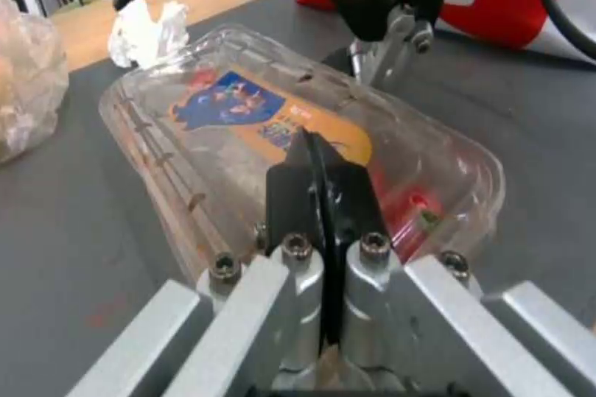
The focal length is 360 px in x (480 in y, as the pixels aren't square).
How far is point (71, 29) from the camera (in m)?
0.486
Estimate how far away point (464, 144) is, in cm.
19.7
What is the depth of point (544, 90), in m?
0.221
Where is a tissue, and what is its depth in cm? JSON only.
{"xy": [140, 40], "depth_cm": 31.0}
